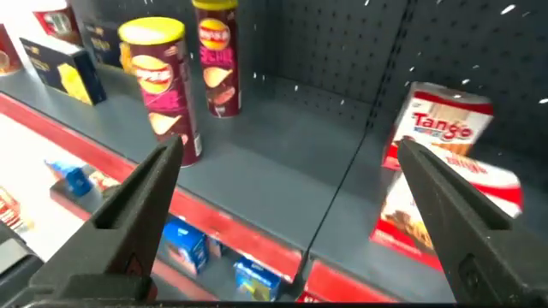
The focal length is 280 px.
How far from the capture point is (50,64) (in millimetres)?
547

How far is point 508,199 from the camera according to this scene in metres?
0.257

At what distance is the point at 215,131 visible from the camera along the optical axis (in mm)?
508

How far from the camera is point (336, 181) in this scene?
43.5cm

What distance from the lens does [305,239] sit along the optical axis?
14.22 inches

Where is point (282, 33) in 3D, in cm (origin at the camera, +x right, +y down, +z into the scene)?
(1.9, -21.8, 50.4)

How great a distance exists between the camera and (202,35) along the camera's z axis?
1.443ft

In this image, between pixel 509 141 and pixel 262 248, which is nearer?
pixel 262 248

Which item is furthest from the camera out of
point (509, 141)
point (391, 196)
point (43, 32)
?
point (43, 32)

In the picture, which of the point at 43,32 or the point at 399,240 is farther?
the point at 43,32

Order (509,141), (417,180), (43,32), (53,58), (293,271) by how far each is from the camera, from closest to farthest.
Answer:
(417,180) → (293,271) → (509,141) → (53,58) → (43,32)

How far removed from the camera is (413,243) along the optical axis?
33.6 cm

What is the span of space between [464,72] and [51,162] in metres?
1.062

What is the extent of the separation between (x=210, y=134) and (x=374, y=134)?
30.1cm

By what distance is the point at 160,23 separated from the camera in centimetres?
33.2

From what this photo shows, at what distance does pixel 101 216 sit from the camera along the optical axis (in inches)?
3.08

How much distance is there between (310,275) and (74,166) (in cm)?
81.4

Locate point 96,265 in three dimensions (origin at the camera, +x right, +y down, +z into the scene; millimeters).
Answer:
(-41, 26, 64)

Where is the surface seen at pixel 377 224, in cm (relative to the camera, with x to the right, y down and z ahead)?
(12.8, 8.7, 34.3)

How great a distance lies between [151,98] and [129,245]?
326mm

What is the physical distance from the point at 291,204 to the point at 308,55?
0.276 metres

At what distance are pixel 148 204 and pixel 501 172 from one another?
0.333 m

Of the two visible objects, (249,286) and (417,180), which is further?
(249,286)
